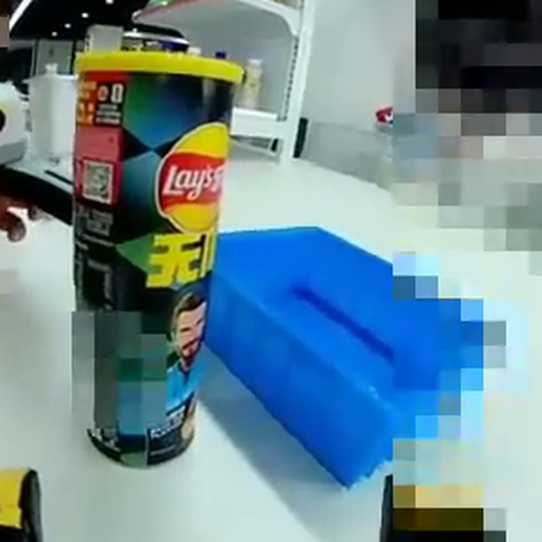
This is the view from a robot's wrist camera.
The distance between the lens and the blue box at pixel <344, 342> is 349 millimetres.
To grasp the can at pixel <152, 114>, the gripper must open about 57 millimetres.
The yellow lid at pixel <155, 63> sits 116 millimetres from the camera.
